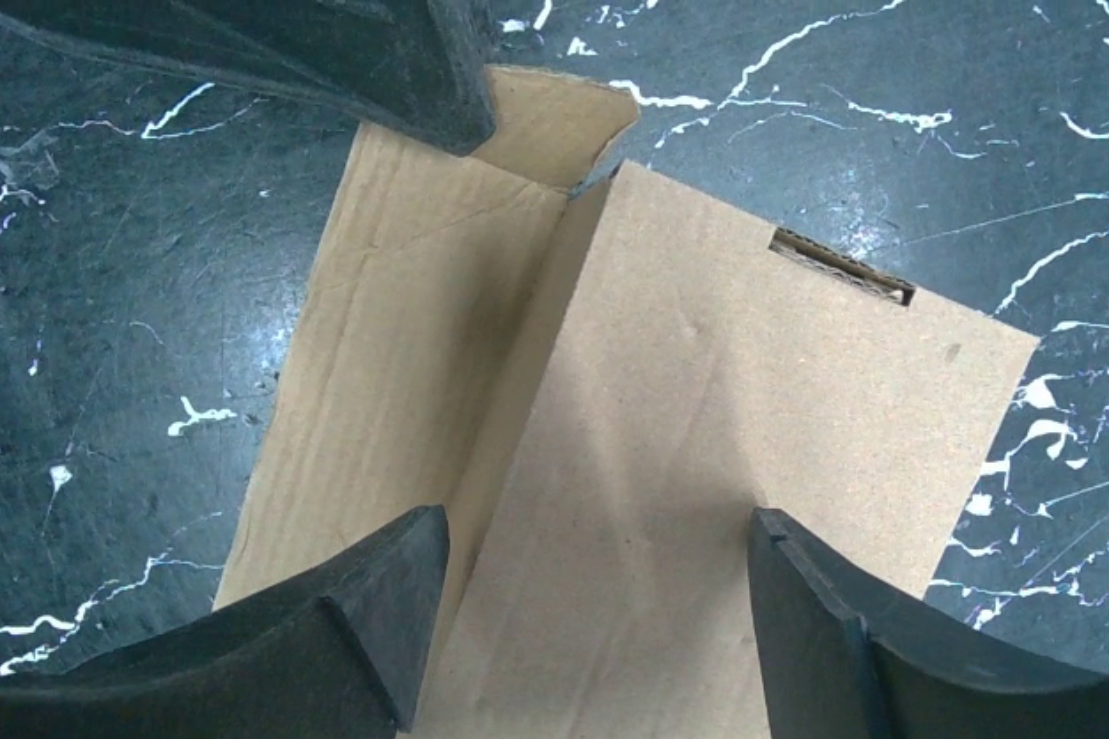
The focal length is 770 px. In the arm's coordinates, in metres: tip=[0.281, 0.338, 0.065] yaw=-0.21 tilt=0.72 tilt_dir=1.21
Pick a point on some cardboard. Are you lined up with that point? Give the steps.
Cardboard: at (590, 367)
Spot straight below the gripper: (591, 523)
Gap right in the picture ~ -0.001 m
Gap up in the picture ~ 0.032 m
Picture right, in the arm's axes = (cos(yaw), sin(yaw)) = (cos(-0.21), sin(-0.21)) = (0.978, -0.208)
Picture up, in the arm's axes = (-sin(yaw), cos(yaw)) = (0.208, 0.978)
Move = gap right * picture right + gap up * picture up = -0.001 * (0.978, -0.208) + 0.032 * (0.208, 0.978) = (0.006, 0.032) m
New position = tip + move = (0.281, 0.338) + (0.006, 0.032) = (0.287, 0.370) m
Length of the move = sqrt(0.006**2 + 0.032**2) = 0.033 m
Lined up (within 0.02 m)? 0.033 >= 0.02, so no
